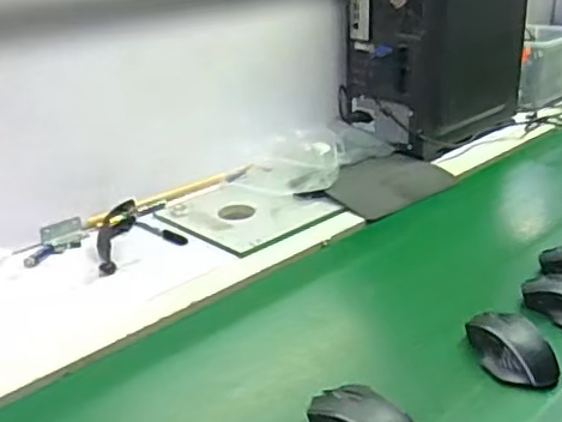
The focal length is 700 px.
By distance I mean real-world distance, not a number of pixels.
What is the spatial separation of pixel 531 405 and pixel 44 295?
595 mm

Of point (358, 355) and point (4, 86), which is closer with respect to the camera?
point (358, 355)

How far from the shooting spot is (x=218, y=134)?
1158 mm

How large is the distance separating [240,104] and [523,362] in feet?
2.154

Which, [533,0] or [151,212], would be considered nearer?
[151,212]

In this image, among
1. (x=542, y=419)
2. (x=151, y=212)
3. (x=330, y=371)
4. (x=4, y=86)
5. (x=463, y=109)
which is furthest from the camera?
(x=463, y=109)

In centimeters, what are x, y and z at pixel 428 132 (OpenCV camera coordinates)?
(26.3, -14.0, 122.6)

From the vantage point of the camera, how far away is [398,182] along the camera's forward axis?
115.8cm

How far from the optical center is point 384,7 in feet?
3.883

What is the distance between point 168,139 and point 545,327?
2.073 feet

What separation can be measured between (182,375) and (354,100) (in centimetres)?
72.4

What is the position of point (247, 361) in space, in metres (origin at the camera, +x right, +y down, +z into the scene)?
(-0.035, 0.161, 0.765)

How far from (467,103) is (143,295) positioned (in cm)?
70.3

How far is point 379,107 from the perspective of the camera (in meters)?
1.235

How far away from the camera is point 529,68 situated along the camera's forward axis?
61.29 inches

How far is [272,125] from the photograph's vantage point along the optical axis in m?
1.201

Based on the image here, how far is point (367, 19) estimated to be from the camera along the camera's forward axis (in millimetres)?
1235

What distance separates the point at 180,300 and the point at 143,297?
0.157ft

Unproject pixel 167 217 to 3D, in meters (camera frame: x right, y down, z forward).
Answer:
(-0.166, 0.009, 1.067)

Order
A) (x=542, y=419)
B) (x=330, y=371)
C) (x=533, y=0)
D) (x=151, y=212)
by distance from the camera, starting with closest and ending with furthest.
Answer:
1. (x=542, y=419)
2. (x=330, y=371)
3. (x=151, y=212)
4. (x=533, y=0)

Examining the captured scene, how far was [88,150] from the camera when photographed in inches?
41.41

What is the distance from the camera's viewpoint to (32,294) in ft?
3.003

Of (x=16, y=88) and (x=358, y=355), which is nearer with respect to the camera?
(x=358, y=355)
